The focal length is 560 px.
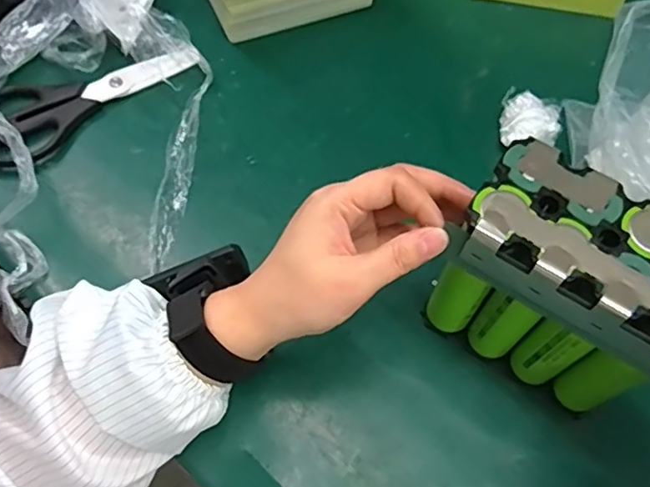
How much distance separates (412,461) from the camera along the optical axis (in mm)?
354

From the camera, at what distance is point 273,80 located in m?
0.522

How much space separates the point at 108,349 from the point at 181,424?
0.192ft

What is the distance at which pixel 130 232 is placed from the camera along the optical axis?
0.434 meters

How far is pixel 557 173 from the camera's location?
296 mm

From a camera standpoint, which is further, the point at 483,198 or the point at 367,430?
the point at 367,430

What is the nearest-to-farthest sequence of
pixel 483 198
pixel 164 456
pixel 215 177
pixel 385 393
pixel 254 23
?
pixel 483 198 → pixel 164 456 → pixel 385 393 → pixel 215 177 → pixel 254 23

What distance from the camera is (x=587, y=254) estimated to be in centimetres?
27.1

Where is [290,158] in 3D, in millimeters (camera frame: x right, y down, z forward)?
(-27, -69, 475)

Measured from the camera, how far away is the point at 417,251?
296 millimetres

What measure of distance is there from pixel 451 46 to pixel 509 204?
1.012 feet

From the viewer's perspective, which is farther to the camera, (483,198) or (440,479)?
(440,479)

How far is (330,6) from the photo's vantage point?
550 millimetres

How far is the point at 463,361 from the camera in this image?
39.2cm

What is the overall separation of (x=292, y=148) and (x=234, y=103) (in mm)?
69

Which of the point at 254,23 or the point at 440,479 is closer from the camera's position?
the point at 440,479

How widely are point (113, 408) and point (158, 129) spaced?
0.848ft

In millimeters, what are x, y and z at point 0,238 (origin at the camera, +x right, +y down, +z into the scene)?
(-236, -2, 428)

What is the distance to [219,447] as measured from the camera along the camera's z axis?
35.5 centimetres

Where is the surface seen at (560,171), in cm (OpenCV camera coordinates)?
(12.6, -3.8, 29.7)

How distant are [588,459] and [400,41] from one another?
0.401 m

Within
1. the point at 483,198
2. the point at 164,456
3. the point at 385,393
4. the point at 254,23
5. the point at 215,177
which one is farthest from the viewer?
the point at 254,23
